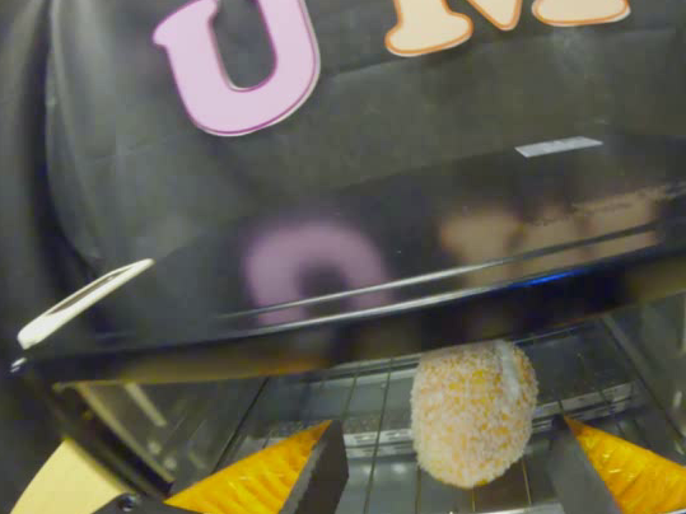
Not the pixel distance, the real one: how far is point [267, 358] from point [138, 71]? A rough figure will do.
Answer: 775 millimetres
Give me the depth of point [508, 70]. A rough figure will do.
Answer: 478 millimetres
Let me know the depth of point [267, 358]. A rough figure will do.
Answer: 96 millimetres
